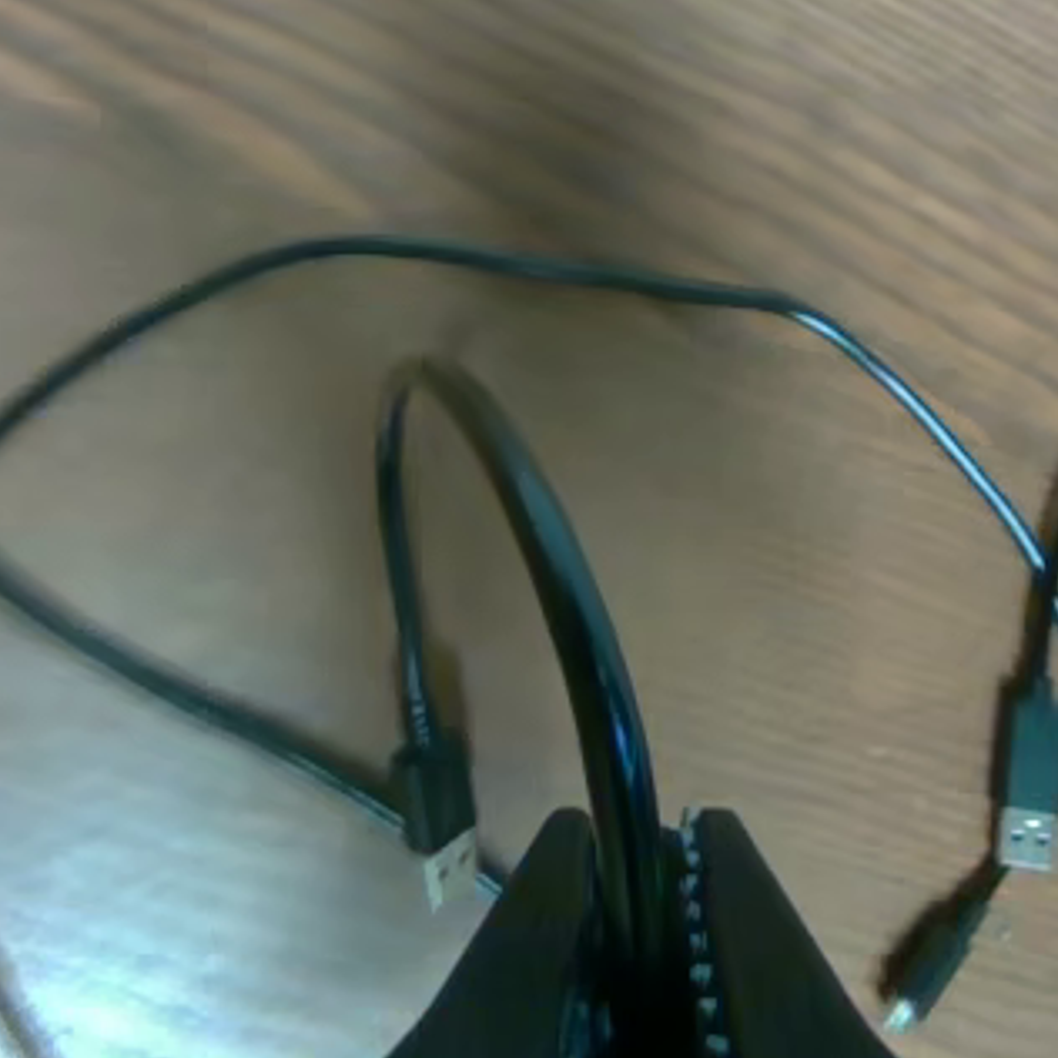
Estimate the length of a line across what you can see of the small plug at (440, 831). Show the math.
True size ≈ 3.2 cm
Opposite edges: (426, 743), (451, 895)
Size in pixels = √((451 − 426)² + (895 − 743)²) = 154 px
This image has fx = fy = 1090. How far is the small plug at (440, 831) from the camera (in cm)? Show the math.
Distance from the camera = focal length × true size / size in pixels = 1090 × 3.2 / 154 = 22.6 cm
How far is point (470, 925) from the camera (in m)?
0.226
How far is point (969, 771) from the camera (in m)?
0.265
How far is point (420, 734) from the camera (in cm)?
22.8
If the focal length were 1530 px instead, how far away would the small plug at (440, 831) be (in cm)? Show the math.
Distance from the camera = focal length × true size / size in pixels = 1530 × 3.2 / 154 = 31.8 cm
